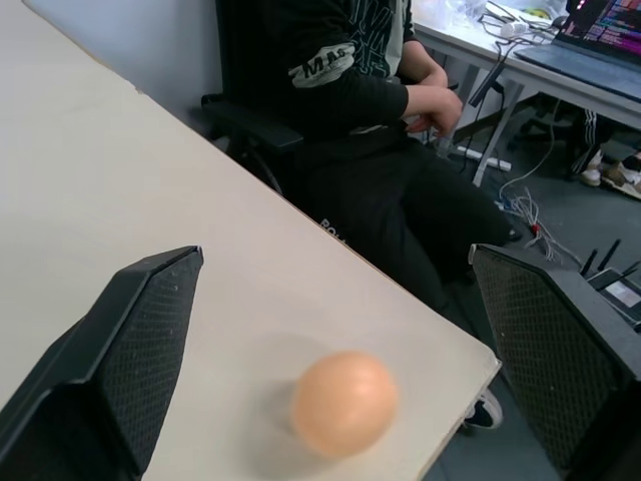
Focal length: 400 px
Question: The spot at pixel <584, 343> is how far from the camera? Measure in inches. Number only.
Answer: 2.5

Question: The spot at pixel <504, 46> or the spot at pixel <374, 236>, which one's closer?
Answer: spot at pixel <374, 236>

Question: Of the spot at pixel <286, 383> and the spot at pixel <133, 381>, which lies nearer to the camera?
Answer: spot at pixel <133, 381>

Question: I need the actual distance from the spot at pixel <374, 236> to the spot at pixel <499, 37>, not the on-screen one. Measure in inches. Number only.
Answer: 28.8

Question: From the viewpoint of this shot, is the spot at pixel <499, 37> under 100 in away?
Answer: yes

Question: Work out how far the spot at pixel <286, 383> is from the spot at pixel <504, 46>. Measure in inches. Number only.
Answer: 43.4

Question: What is the distance between the camera and the spot at pixel <515, 14>? Measure in inches. Number only.
Answer: 44.5

